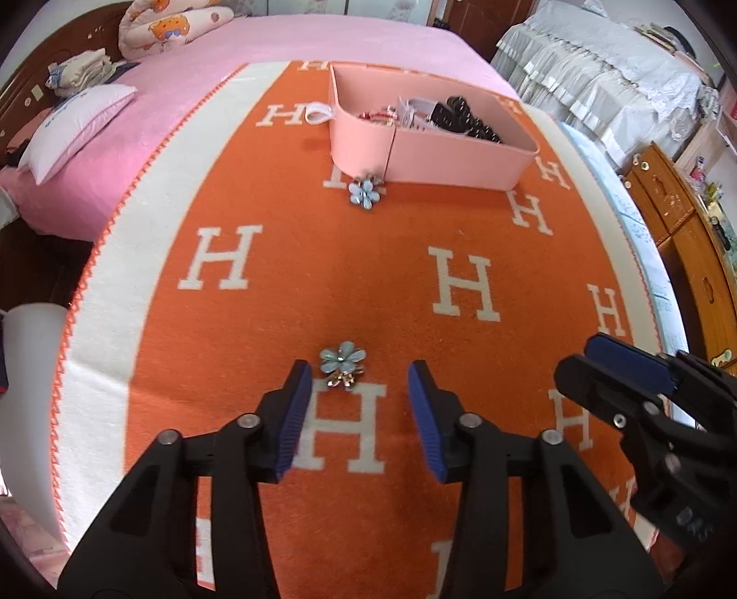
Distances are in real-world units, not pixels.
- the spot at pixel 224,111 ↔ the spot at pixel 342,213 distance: 0.201 meters.
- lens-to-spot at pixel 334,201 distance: 0.184 meters.
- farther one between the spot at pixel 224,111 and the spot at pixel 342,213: The spot at pixel 224,111.
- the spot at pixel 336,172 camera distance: 0.199 meters.
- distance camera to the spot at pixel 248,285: 0.149 meters.
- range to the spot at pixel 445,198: 0.199 meters.
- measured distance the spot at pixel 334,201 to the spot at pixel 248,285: 0.081 meters.
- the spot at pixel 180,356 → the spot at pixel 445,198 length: 0.203 meters.
